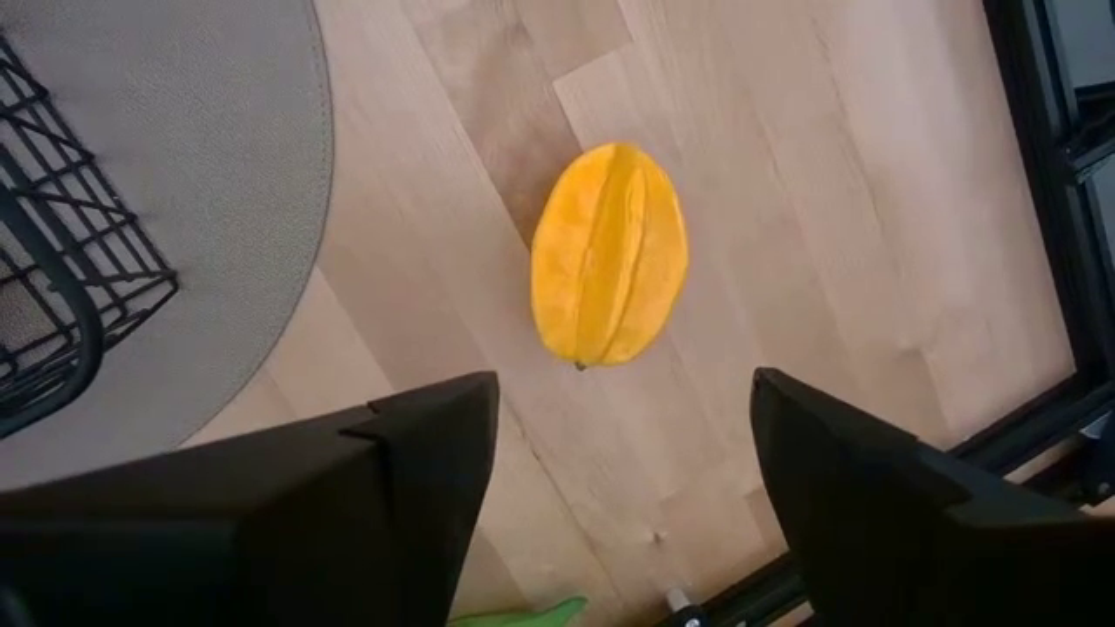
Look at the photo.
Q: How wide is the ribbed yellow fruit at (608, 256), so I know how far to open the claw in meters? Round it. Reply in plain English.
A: I'd put it at 0.07 metres.
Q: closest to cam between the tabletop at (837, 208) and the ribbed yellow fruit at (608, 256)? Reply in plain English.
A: The ribbed yellow fruit is closest.
